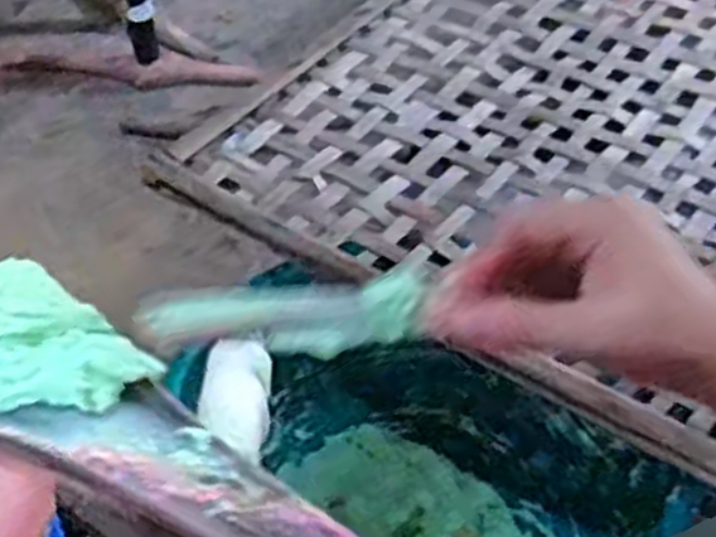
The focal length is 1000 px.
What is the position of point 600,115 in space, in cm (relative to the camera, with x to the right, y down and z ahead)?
(23.4, -14.7, 99.4)

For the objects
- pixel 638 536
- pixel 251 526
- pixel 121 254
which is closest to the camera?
pixel 251 526

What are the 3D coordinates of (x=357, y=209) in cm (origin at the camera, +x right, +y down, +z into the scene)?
(-0.1, -5.2, 89.8)

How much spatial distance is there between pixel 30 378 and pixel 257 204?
593 millimetres

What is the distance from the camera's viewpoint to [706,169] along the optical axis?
0.95 m

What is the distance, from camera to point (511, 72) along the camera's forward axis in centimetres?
104.2

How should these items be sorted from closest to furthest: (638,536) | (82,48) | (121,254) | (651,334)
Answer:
(651,334), (638,536), (121,254), (82,48)

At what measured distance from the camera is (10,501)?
331mm

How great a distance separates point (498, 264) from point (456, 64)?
0.69m

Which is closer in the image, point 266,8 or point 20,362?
point 20,362

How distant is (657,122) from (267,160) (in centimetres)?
37.4

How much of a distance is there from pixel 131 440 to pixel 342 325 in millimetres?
100

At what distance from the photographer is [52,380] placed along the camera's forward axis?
1.026ft

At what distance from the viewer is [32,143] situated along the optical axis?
126.9cm

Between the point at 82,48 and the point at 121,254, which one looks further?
the point at 82,48

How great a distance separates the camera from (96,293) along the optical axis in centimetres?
117.9

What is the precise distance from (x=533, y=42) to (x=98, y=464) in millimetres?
859

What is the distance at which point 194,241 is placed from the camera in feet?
3.89

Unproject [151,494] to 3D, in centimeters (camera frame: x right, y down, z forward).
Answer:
(-6.2, 6.8, 29.6)

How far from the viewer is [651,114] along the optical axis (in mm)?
994

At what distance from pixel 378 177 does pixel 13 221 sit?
20.35 inches

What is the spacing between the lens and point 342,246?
2.842 feet

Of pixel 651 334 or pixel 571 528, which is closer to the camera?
pixel 651 334
